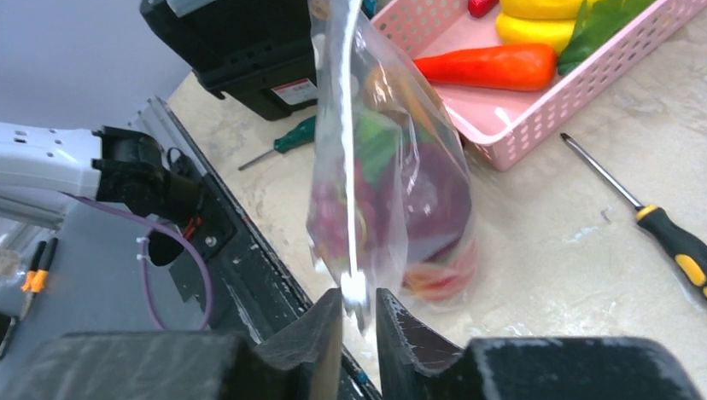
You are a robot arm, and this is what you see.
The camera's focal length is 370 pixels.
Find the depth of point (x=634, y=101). 33.1 cm.
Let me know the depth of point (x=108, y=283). 58.1 cm or so.
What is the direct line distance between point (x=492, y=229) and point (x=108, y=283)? roughly 57.4 cm
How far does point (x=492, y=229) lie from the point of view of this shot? Around 35.1 cm.
